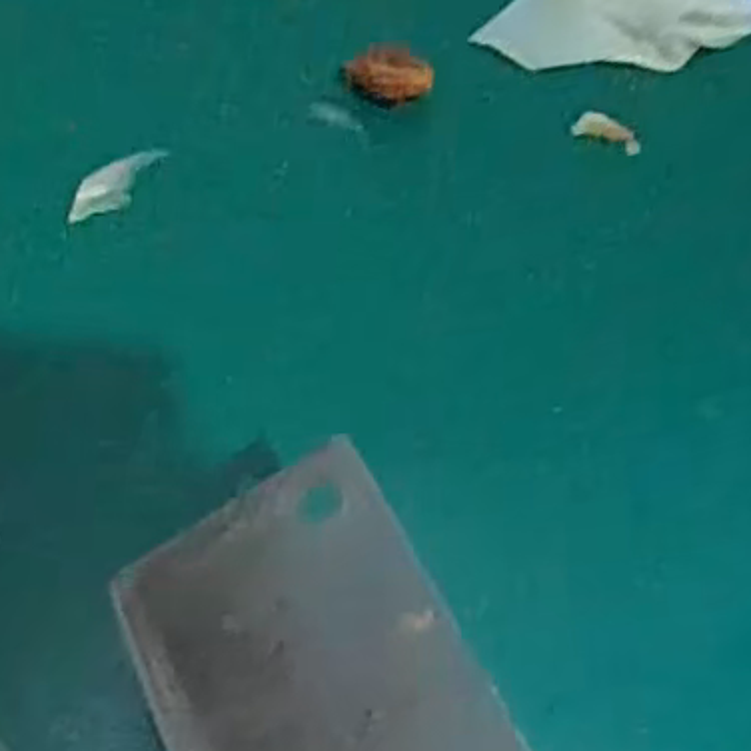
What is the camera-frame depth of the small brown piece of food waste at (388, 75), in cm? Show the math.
Opposite edges: (342, 74), (434, 74)
Physical size parallel to the image plane ≈ 3.4 cm
Size in pixels = 434 - 342 = 92 px
Focal length ≈ 1150 px
Depth = focal length × physical size / size in pixels = 1150 × 3.4 / 92 = 42.5 cm
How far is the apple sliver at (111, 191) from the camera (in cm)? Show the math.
Opposite edges: (72, 199), (168, 153)
Physical size parallel to the image plane ≈ 3.8 cm
Size in pixels = √((168 - 72)² + (199 - 153)²) = 106 px
Depth = focal length × physical size / size in pixels = 1150 × 3.8 / 106 = 41.2 cm
